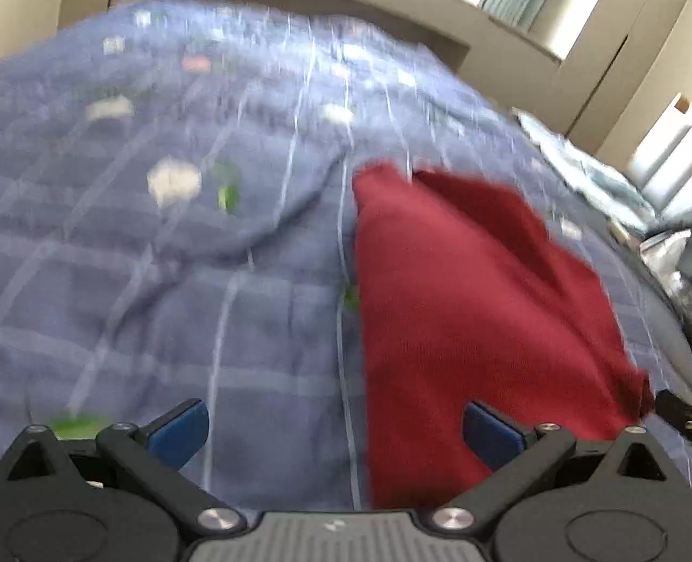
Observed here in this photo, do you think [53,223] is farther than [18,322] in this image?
Yes

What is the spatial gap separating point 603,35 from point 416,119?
1.84 m

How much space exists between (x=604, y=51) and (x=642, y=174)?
0.76 meters

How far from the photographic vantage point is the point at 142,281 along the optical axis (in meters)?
0.21

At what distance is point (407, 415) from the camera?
0.16m

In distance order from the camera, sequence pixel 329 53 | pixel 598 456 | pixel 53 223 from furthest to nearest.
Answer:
pixel 329 53, pixel 53 223, pixel 598 456

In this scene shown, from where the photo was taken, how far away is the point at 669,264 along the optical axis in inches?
26.61

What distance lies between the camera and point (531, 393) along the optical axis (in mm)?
172

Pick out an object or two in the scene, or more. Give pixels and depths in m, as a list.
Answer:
- blue checked quilt (117, 257): 0.215 m
- red garment (467, 300): 0.195 m

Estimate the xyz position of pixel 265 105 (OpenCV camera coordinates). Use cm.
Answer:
(-9.8, -21.9, 45.6)

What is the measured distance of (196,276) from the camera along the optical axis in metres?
0.23

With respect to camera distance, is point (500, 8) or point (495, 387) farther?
point (500, 8)

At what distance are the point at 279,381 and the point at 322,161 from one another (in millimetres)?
258

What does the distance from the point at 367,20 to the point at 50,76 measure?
161.8 centimetres

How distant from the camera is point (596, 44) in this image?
1.50 m

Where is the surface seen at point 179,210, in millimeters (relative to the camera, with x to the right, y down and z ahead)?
(-117, -51, 261)

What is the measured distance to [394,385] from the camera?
16.7 cm

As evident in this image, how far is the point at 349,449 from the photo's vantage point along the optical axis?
0.594ft
